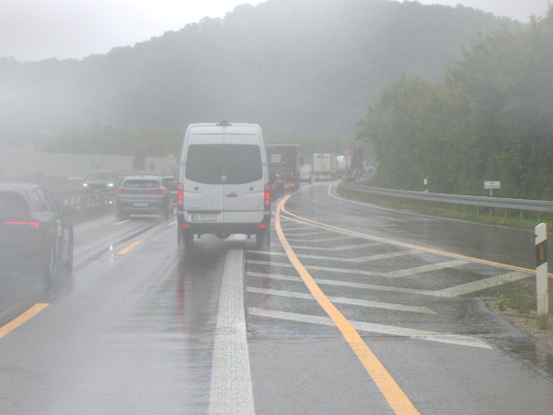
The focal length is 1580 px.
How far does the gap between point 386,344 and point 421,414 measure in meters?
4.20

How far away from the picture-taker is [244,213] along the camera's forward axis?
32374 millimetres

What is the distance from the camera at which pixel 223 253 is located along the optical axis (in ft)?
106

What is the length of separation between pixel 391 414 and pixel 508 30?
58888 millimetres

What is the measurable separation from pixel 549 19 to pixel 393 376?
4772cm

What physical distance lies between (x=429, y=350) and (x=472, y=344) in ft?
1.79

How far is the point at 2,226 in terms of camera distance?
20.7 m

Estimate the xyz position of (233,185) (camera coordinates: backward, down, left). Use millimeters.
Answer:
(-32200, -449, 861)

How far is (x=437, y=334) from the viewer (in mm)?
15589

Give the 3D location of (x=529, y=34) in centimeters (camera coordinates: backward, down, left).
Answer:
(-5870, -634, -935)

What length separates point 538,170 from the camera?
62.7 meters

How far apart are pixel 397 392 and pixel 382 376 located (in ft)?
3.16

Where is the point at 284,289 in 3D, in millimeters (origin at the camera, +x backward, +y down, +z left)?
(-32103, 1649, -167)

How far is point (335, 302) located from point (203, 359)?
1309cm

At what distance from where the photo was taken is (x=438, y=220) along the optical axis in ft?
215

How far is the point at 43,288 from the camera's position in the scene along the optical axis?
20.7 metres

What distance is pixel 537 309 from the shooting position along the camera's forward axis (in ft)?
61.4

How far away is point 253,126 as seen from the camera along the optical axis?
32.3 m
